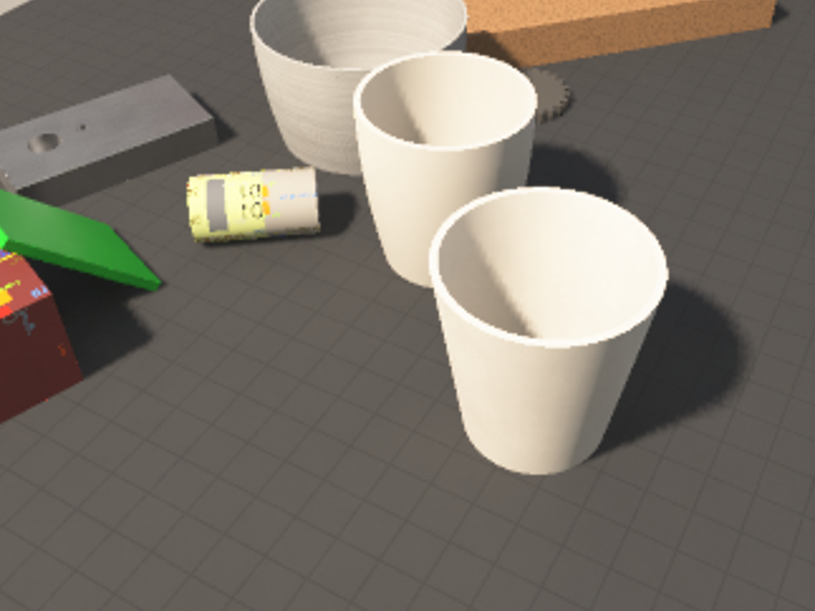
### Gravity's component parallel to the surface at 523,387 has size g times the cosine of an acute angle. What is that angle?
~8°

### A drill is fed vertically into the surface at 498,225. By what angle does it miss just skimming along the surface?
~9°

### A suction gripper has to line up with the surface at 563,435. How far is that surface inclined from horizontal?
~81°

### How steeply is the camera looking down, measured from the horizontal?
~45°

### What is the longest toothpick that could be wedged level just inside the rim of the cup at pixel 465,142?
~2.9 inches

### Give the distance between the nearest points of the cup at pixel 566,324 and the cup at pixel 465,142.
~1.2 inches

